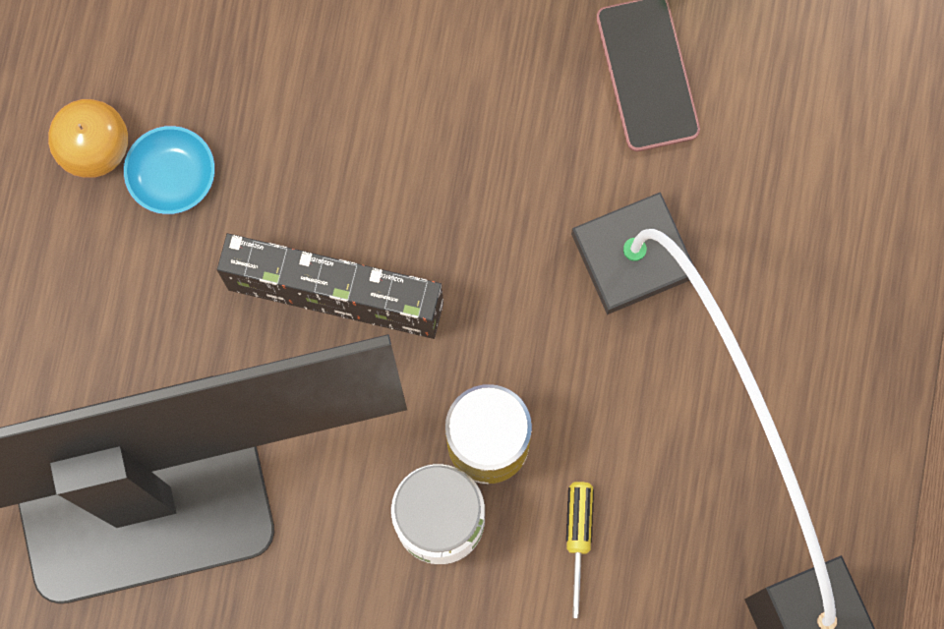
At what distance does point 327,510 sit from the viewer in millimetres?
1914

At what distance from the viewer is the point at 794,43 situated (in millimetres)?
1997

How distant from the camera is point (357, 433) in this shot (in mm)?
1927

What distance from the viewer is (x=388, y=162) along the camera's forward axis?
1977mm

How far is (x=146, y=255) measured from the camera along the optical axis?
196.1cm

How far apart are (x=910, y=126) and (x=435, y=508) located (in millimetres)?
583

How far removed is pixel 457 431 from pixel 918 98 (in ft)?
1.814

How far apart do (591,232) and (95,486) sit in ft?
1.756

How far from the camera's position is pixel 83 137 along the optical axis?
1.916m

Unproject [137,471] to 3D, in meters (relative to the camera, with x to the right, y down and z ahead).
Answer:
(-0.270, 0.126, 1.710)

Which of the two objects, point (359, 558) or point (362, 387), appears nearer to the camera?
point (362, 387)

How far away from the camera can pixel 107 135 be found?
192.2cm

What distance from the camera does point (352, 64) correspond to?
78.58 inches

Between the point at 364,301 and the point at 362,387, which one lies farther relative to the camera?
the point at 364,301

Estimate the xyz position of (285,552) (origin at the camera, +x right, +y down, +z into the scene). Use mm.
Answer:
(-168, 214, 1907)

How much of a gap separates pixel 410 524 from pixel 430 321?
0.598 feet

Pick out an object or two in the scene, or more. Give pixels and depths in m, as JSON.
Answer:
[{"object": "can", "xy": [488, 433], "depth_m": 1.815}, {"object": "phone", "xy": [647, 74], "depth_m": 1.983}]

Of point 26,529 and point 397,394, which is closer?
point 397,394
